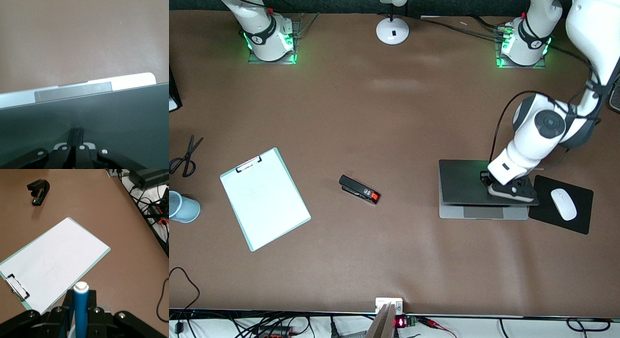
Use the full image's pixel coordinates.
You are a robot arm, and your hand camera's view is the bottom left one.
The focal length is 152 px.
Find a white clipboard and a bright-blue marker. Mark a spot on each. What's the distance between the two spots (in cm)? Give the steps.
White clipboard: at (54, 263), depth ≈ 47.9 cm
Bright-blue marker: at (81, 306), depth ≈ 15.3 cm
Difference in the image plane ≈ 11.1 cm
Depth difference = 47.9 - 15.3 = 32.6 cm
Total distance = √(difference in the image plane² + depth difference²) = √(11.1² + 32.6²) = 34.4 cm
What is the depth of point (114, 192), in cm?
69.6
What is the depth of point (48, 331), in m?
0.089
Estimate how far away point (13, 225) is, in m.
0.572
